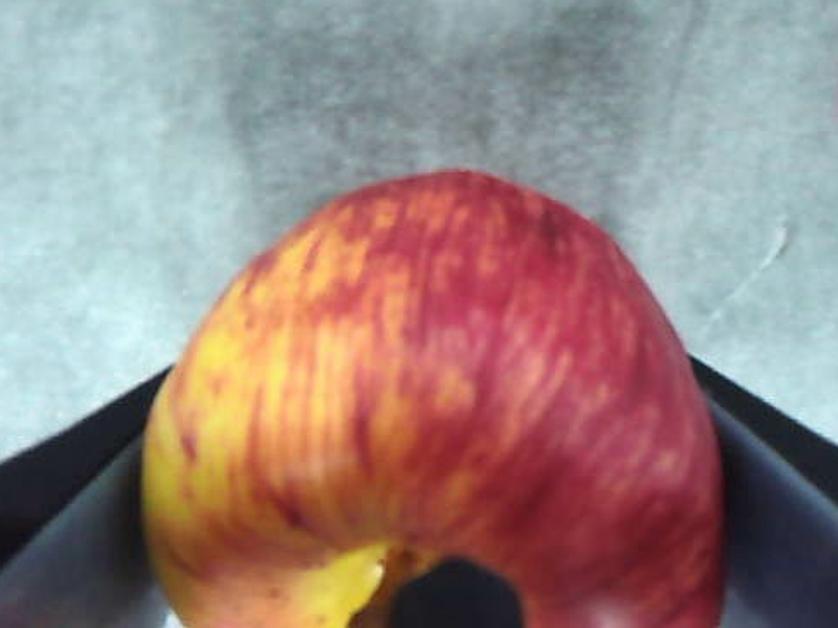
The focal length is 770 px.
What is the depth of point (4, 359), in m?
0.157
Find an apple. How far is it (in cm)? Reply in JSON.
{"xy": [444, 373], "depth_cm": 7.2}
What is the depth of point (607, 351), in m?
0.077
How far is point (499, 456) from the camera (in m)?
0.071
